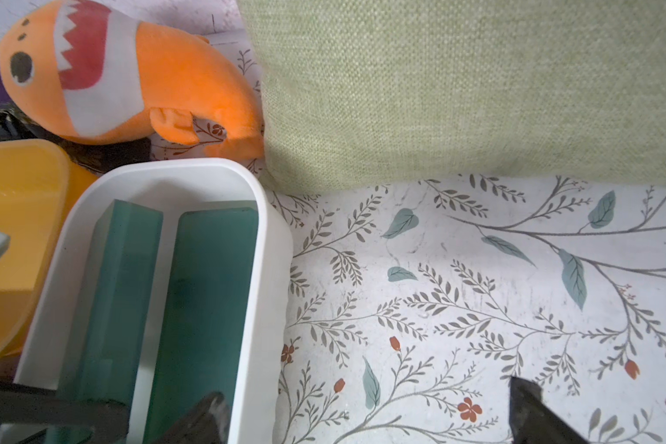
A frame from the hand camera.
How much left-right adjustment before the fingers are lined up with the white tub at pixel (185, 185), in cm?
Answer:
13.8 cm to the left
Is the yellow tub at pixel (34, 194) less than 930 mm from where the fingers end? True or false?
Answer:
true
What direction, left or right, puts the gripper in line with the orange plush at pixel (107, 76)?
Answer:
left
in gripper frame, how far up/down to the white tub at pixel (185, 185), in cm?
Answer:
2.7 cm up
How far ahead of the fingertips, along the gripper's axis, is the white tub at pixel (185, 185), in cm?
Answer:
14.9 cm
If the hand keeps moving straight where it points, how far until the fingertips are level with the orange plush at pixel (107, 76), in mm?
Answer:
199 mm
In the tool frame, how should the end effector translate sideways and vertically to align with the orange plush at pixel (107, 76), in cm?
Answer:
21.1 cm to the left, then 9.6 cm up
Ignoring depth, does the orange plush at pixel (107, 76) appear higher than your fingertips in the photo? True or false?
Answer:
true
